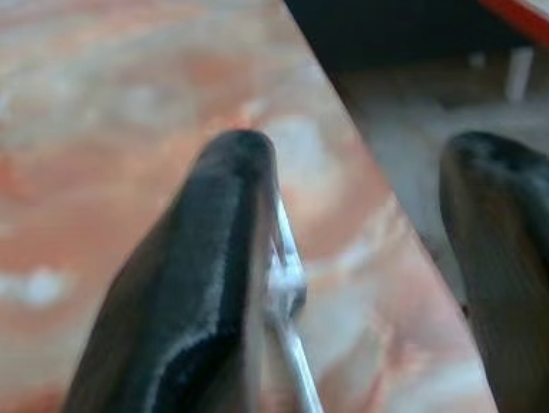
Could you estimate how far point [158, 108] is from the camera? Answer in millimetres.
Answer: It's about 292 millimetres away.
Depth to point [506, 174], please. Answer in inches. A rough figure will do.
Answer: Its depth is about 3 inches.
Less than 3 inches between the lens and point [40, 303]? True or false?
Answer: false
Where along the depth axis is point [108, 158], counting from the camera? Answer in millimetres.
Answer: Roughly 258 millimetres from the viewpoint.
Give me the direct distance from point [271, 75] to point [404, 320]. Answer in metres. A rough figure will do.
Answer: About 0.18 metres, straight-line.
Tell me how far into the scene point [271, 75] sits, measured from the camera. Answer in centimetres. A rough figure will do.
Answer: I'd say 31 centimetres.
